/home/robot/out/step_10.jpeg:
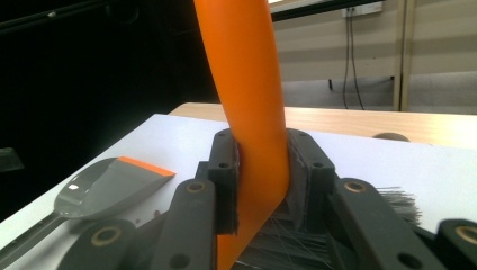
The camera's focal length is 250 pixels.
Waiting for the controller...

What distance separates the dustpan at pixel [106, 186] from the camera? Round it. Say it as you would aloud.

forty-four centimetres

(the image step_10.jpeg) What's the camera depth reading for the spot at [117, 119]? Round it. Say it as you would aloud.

one hundred centimetres

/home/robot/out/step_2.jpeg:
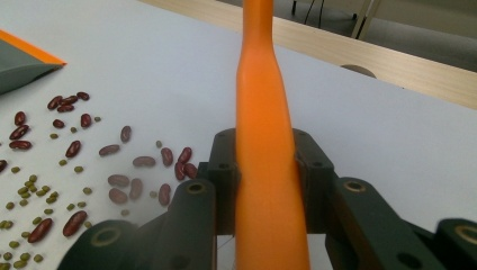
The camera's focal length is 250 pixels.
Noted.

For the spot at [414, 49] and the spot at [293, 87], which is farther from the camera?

the spot at [414, 49]

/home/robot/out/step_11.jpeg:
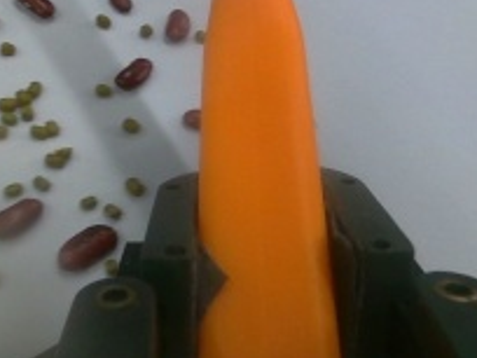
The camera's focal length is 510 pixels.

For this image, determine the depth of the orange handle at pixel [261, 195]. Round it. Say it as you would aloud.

eight centimetres

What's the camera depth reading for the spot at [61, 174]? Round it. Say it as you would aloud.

fifteen centimetres

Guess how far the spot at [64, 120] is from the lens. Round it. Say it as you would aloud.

sixteen centimetres

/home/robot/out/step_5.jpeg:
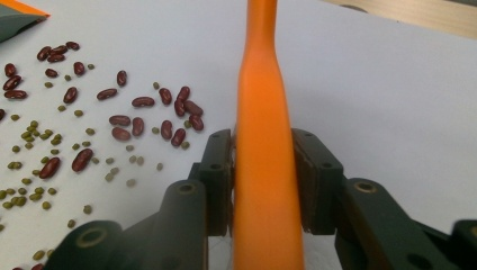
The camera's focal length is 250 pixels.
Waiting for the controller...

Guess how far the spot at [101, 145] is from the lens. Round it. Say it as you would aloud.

seventeen centimetres

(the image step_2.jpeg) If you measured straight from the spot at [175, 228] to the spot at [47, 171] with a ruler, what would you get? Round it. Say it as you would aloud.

nineteen centimetres

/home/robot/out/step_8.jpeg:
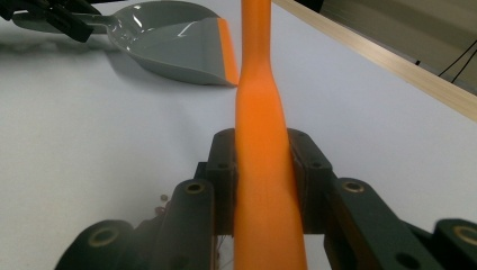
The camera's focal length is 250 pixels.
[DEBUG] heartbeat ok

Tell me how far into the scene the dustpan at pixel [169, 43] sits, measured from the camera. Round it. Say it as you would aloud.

thirty-four centimetres

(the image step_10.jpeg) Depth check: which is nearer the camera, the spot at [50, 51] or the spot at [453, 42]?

the spot at [50, 51]

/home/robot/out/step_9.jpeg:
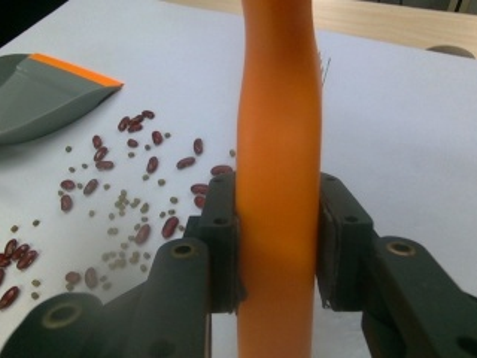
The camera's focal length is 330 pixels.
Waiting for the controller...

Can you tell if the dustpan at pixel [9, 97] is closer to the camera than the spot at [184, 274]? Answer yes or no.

no

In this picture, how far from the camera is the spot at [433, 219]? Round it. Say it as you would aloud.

twenty-one centimetres

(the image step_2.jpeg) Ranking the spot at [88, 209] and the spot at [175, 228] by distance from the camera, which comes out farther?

the spot at [88, 209]

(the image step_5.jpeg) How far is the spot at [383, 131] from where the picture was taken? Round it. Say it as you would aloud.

eighteen centimetres

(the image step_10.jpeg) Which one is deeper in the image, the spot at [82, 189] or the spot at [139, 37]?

the spot at [139, 37]

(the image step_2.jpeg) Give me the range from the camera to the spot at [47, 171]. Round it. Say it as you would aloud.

nineteen centimetres

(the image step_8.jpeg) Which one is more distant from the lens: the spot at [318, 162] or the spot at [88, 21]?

the spot at [88, 21]

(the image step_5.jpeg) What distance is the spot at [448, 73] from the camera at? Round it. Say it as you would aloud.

twenty centimetres

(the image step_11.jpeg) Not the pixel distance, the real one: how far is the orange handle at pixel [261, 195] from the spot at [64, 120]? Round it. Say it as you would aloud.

ten centimetres

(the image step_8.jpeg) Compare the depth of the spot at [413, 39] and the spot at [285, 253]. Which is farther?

the spot at [413, 39]

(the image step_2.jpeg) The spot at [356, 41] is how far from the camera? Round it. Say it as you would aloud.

thirty-three centimetres

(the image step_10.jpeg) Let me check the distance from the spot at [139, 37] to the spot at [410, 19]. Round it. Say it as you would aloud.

one hundred twenty-three centimetres

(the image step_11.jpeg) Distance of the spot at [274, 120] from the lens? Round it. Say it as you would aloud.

nine centimetres

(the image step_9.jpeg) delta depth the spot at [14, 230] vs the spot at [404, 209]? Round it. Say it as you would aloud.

five centimetres

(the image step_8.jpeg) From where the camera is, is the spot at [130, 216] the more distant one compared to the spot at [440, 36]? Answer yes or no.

no

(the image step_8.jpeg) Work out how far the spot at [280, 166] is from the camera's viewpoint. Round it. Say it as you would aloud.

eight centimetres

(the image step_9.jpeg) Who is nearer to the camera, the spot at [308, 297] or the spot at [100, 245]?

the spot at [308, 297]

